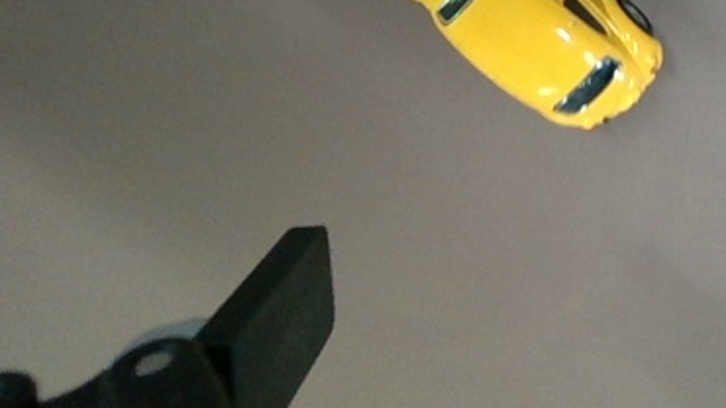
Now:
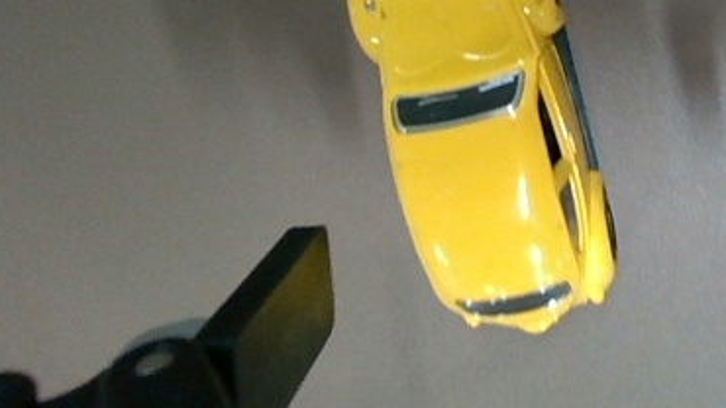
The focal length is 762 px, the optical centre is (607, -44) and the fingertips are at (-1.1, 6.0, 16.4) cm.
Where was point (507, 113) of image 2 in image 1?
out of view
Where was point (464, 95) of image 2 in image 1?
out of view
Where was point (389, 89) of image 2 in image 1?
[430, 7]
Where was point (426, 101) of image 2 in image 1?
[452, 0]
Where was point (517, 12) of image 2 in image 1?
out of view
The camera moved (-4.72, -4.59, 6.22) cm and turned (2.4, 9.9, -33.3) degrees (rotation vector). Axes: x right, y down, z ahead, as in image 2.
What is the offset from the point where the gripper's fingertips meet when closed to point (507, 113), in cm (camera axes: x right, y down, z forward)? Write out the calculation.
Match in image 1: out of view, so can't triangulate
Depth by eye ≈ 15.4 cm
Right of the camera = (x − centre x) × depth / focal length = (507 − 607) × 15.4 / 762 = -2.0 cm
Down from the camera = (y − centre y) × depth / focal length = (113 − (-44)) × 15.4 / 762 = 3.2 cm
Offset = (right, down, depth) − fingertips = (-2.0, 3.2, 15.4) − (-1.1, 6.0, 16.4) = (-0.9, -2.8, -1.0) cm
Is that point where the fingertips would close? no
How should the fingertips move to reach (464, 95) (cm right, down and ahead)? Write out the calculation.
Match in image 1: out of view, so can't triangulate
Depth by eye ≈ 15.5 cm
Right of the camera = (x − centre x) × depth / focal length = (464 − 607) × 15.5 / 762 = -2.9 cm
Down from the camera = (y − centre y) × depth / focal length = (95 − (-44)) × 15.5 / 762 = 2.8 cm
Offset = (right, down, depth) − fingertips = (-2.9, 2.8, 15.5) − (-1.1, 6.0, 16.4) = (-1.8, -3.2, -0.9) cm
Is that point where the fingertips would close? no
